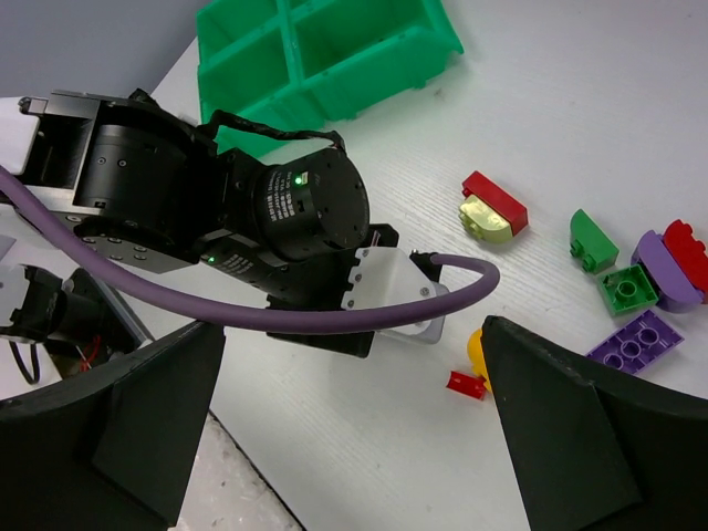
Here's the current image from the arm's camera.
Quick one, camera's view: which side of the green curved brick at (591, 246) is farther from the gripper, left or right? Answer: Right
Does hugging the left side of the frame give less or more clearance from the green square brick at (627, 292) than hugging the right side? Answer: More
